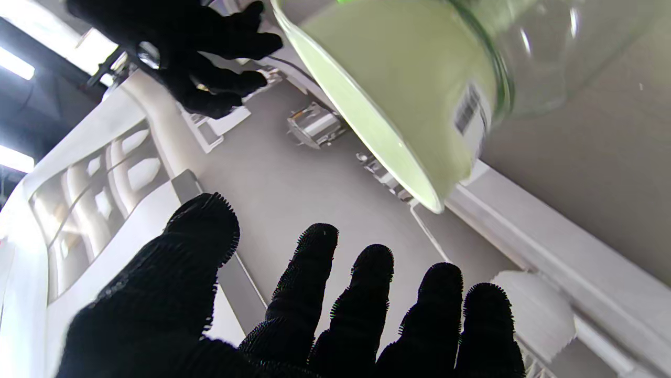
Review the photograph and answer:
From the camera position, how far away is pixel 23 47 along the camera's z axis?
2176 millimetres

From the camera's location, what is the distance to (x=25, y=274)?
0.634 m

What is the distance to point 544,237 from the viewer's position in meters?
0.409

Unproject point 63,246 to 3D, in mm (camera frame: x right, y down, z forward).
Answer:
(-588, 102, 629)

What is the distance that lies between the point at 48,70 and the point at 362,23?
3.367 m

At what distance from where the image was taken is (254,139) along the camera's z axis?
61.4 cm

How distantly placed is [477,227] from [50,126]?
3231 mm

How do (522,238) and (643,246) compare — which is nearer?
(643,246)

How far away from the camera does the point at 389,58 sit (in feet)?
0.329

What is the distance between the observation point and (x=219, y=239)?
75 millimetres

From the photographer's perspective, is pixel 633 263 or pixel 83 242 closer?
pixel 633 263

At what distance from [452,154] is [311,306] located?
7.8cm

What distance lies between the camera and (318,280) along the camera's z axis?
4.35 inches

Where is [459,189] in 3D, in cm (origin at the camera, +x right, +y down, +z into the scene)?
(22.0, -1.9, 47.8)

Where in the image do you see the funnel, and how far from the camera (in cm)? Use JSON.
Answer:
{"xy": [388, 90], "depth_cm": 9.7}

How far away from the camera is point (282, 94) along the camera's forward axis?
2.160 ft

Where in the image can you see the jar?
(535, 48)

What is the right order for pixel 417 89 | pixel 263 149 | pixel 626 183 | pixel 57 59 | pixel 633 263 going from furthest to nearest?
1. pixel 57 59
2. pixel 263 149
3. pixel 633 263
4. pixel 626 183
5. pixel 417 89

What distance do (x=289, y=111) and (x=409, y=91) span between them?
0.565m
